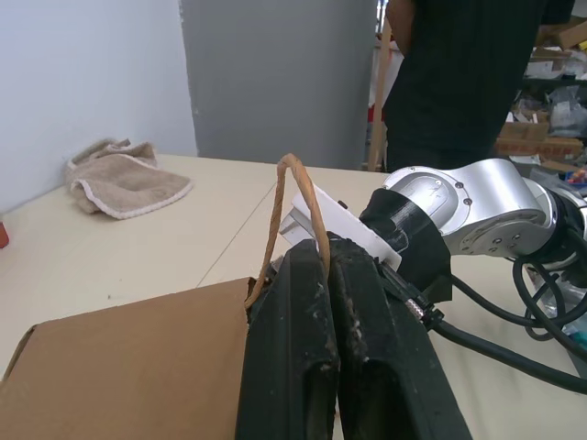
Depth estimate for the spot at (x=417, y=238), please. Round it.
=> About 20 cm.
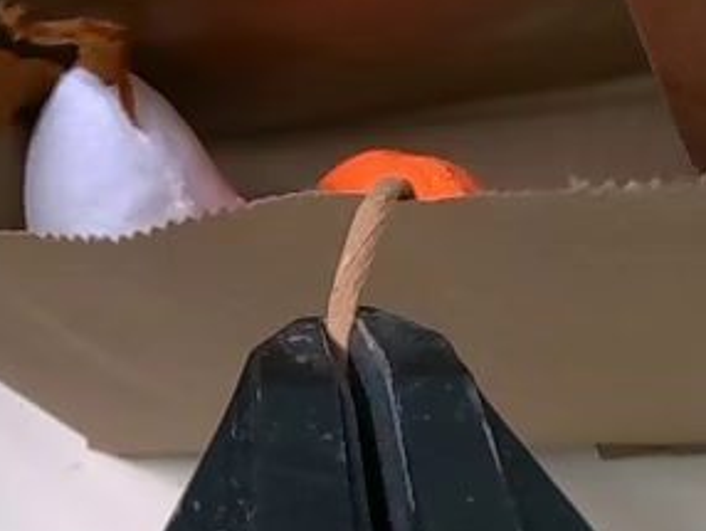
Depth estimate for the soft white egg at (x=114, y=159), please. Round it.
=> About 25 cm.
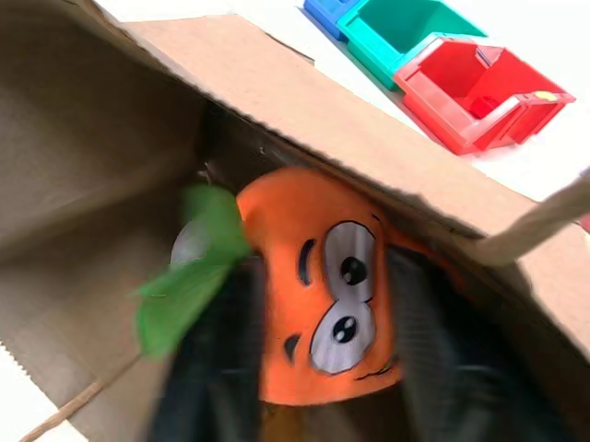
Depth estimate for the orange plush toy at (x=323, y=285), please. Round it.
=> About 10 cm.
